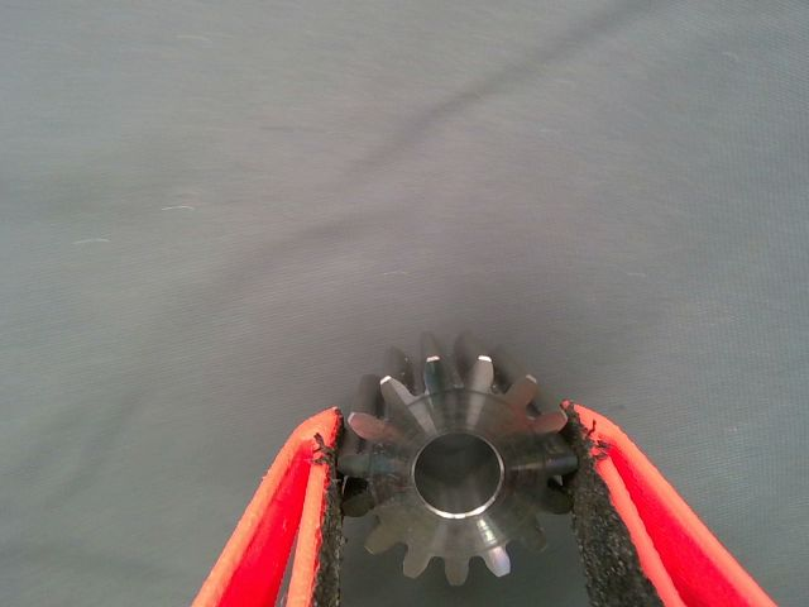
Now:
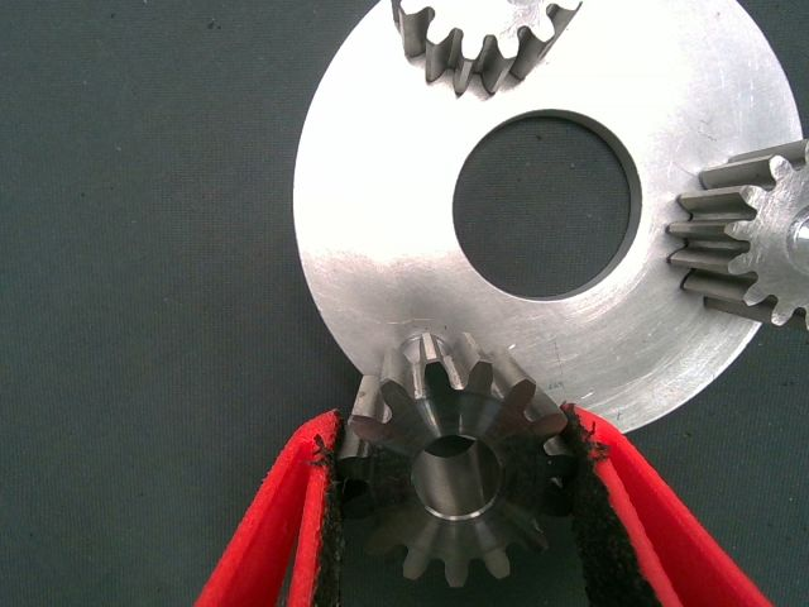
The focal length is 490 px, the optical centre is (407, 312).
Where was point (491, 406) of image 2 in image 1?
moved
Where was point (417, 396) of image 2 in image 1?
moved
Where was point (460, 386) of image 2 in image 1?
moved
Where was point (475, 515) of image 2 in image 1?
moved
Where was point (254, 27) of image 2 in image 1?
out of view
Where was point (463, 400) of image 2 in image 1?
moved
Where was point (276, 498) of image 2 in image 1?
on the gripper
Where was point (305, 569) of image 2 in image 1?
on the gripper
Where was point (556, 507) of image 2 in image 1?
on the gripper
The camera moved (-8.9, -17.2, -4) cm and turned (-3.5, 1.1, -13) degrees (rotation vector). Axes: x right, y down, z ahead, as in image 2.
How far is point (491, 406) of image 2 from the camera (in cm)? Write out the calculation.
In image 1: it moved, so can't triangulate
Estimated depth ~ 8.3 cm
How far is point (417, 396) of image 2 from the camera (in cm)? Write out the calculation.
In image 1: it moved, so can't triangulate
Estimated depth ~ 8.3 cm
